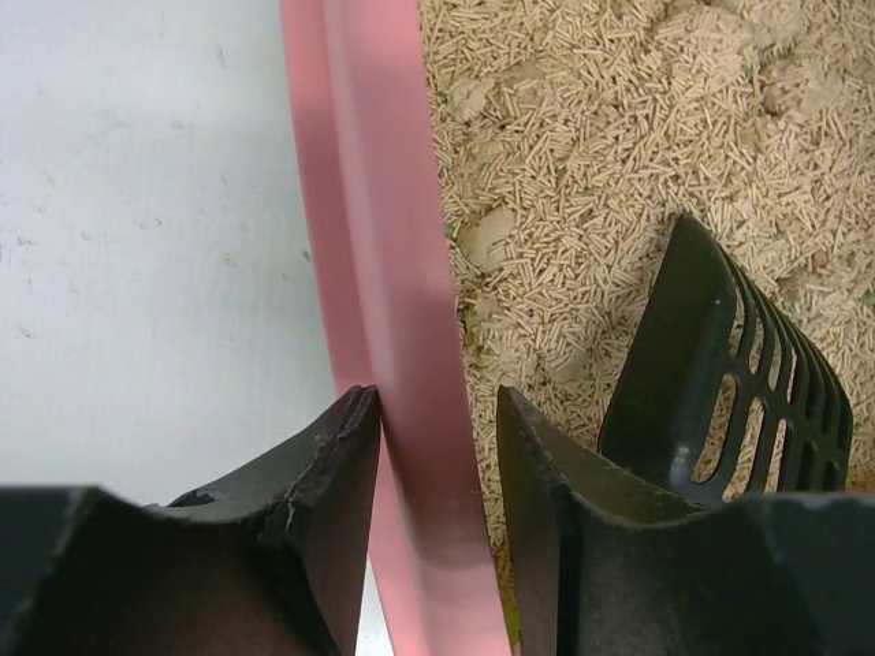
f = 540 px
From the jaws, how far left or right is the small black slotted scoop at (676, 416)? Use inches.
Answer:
right 3.0
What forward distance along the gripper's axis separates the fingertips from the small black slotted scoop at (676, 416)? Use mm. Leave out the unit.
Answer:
8
